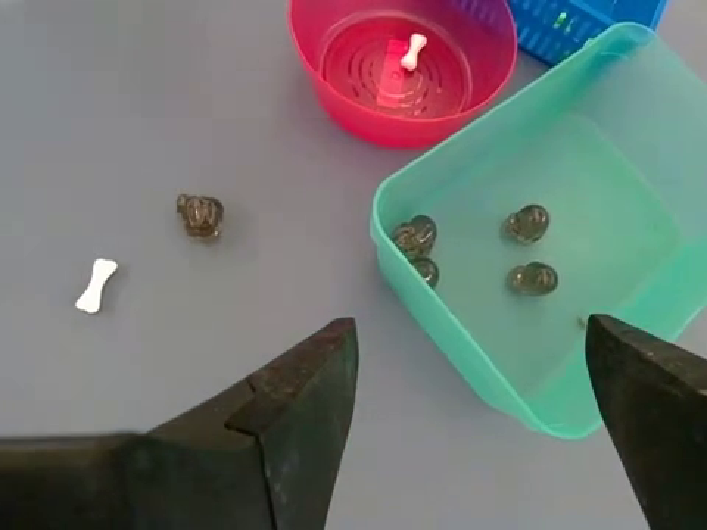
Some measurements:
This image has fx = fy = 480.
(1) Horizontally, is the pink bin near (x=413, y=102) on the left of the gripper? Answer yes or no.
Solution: Yes
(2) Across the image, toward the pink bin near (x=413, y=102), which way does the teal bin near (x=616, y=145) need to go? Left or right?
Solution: Left
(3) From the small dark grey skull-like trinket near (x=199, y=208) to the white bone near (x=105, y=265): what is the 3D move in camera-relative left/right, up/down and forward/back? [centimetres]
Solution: Left: 4.0 centimeters, down: 2.7 centimeters and back: 0.8 centimeters
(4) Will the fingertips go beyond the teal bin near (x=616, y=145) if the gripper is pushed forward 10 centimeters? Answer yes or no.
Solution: No
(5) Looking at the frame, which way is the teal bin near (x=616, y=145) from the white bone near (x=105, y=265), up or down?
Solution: Up
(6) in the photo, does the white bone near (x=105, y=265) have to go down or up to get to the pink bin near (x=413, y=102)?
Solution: Up
